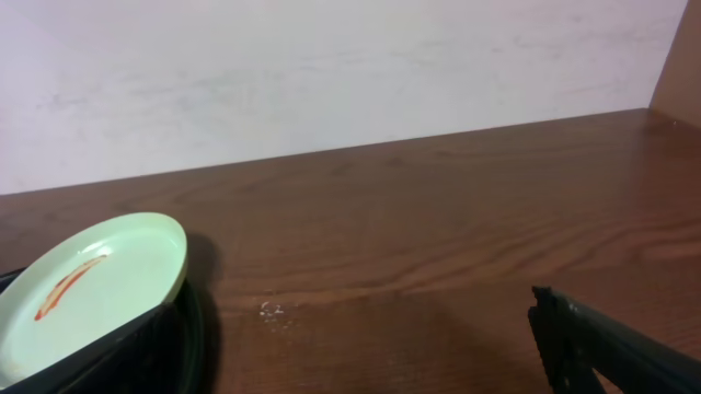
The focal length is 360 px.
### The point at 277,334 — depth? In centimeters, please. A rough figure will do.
30

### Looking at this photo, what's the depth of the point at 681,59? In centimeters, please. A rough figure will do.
54

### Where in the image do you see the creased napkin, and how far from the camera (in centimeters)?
No creased napkin in this image.

